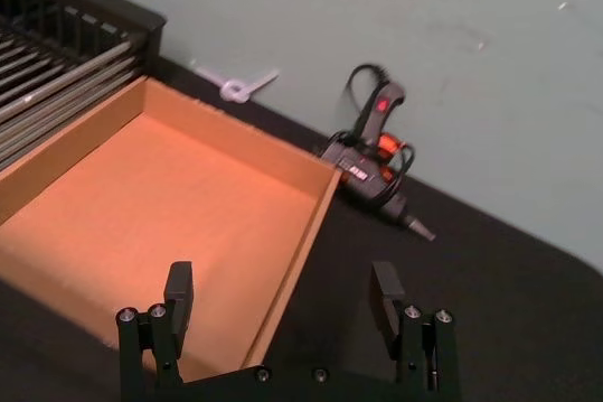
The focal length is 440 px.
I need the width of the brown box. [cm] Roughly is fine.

20 cm

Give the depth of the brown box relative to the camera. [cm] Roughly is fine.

36 cm

